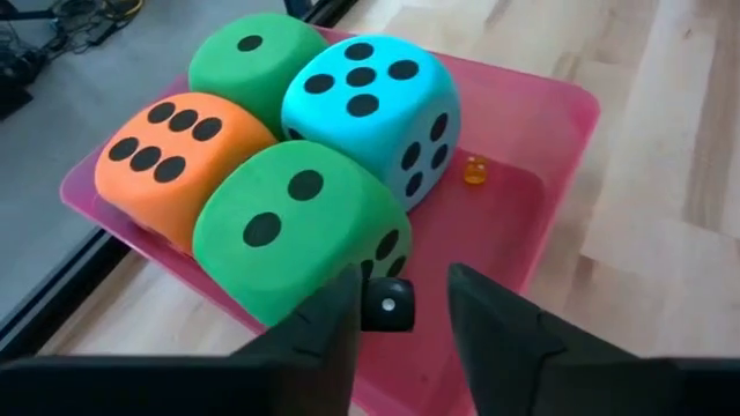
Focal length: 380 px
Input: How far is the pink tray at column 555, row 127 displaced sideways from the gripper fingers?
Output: 9.3cm to the right.
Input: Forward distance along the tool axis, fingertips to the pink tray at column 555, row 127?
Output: 11.9cm.
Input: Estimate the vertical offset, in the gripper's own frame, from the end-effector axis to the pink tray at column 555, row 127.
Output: 2.8cm up.
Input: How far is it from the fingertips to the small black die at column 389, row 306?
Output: 1.5cm.
